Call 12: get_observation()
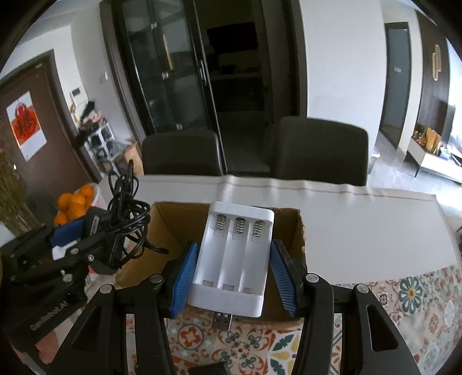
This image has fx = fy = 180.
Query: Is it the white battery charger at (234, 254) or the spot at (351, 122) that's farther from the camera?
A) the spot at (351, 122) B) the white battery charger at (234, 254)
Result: A
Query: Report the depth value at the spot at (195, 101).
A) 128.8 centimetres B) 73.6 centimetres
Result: A
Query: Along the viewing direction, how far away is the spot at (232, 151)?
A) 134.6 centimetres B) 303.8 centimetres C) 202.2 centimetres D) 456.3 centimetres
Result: C
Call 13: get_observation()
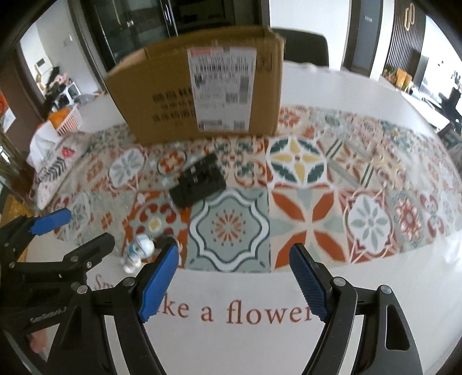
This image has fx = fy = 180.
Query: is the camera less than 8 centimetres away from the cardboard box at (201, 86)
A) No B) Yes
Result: A
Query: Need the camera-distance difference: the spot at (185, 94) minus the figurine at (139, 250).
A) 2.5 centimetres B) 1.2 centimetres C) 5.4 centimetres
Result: A
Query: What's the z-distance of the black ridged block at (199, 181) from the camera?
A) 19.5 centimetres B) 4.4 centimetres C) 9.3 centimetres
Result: A
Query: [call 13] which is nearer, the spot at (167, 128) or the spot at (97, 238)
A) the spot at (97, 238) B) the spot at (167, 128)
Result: A
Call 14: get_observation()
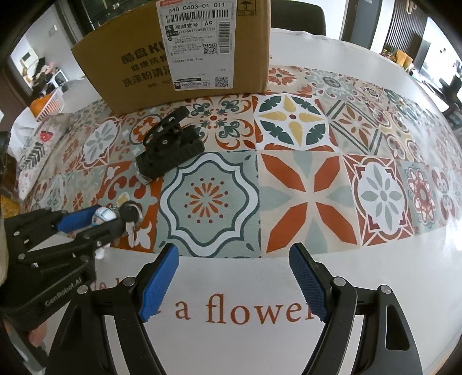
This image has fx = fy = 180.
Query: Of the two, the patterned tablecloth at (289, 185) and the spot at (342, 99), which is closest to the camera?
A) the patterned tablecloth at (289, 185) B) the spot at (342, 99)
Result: A
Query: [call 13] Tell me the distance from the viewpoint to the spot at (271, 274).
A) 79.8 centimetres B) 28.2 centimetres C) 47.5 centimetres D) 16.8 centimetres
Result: D
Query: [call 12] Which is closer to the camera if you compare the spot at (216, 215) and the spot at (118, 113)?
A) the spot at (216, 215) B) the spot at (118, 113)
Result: A
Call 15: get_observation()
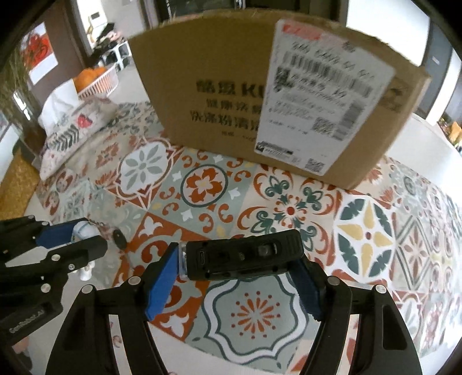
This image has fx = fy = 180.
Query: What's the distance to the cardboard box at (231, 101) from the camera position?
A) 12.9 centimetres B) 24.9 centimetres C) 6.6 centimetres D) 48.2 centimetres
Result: A
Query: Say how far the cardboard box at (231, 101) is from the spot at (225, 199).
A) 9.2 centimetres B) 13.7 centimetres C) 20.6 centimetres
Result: A
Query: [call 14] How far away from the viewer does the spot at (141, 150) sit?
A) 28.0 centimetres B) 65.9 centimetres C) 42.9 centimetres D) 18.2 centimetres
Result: D
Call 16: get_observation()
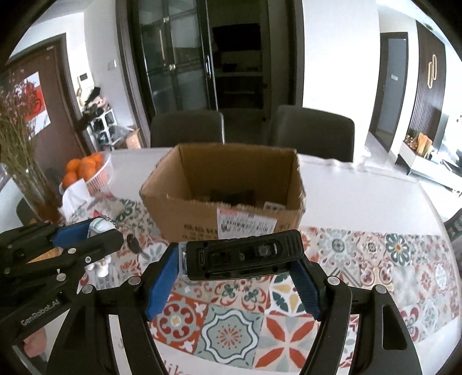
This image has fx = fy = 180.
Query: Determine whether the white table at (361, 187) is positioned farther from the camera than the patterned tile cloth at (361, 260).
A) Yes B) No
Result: A
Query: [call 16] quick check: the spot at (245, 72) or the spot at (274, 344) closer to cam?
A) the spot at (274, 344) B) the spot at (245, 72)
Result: A
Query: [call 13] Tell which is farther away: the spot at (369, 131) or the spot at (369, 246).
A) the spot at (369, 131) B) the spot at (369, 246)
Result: A
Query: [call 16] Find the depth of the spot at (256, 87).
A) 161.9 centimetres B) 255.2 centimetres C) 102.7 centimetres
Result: B
